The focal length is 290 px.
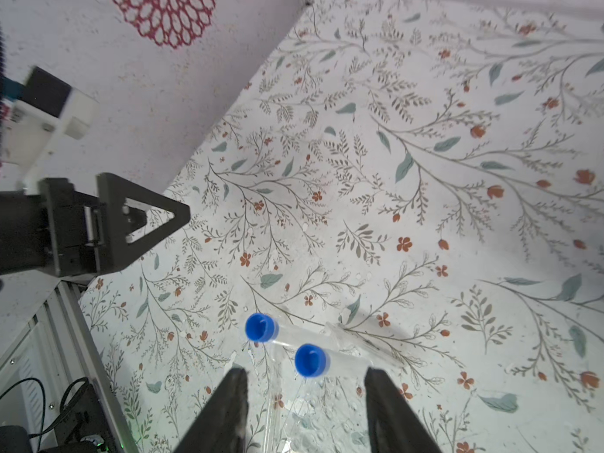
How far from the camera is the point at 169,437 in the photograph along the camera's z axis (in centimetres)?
35.6

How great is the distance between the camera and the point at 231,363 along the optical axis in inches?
14.01

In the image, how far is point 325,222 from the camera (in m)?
0.371

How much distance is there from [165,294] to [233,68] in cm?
42.8

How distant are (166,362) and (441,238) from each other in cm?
37.4

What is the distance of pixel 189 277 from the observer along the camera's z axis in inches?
16.96

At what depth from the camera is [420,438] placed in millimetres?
66

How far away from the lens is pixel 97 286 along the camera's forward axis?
19.94 inches

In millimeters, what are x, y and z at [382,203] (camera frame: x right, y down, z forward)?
(96, -26, 350)

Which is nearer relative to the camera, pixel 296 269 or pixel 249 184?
pixel 296 269

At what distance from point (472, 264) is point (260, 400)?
260 millimetres

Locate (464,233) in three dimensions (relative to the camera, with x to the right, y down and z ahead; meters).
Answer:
(0.168, 0.007, 0.301)

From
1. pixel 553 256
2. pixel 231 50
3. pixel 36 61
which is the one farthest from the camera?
pixel 231 50

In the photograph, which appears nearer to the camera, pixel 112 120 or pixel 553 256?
pixel 553 256

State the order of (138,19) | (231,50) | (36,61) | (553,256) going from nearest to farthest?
(553,256) < (36,61) < (138,19) < (231,50)

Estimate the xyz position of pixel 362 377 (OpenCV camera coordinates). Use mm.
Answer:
(61, 140, 293)

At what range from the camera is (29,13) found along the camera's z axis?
0.369 metres

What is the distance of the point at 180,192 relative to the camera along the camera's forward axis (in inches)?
19.87

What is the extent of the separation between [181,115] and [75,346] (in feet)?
1.343

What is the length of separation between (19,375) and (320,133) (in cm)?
62.0

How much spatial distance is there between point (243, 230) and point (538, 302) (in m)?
0.340

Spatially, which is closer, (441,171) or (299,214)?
(441,171)

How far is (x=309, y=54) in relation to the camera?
19.61 inches
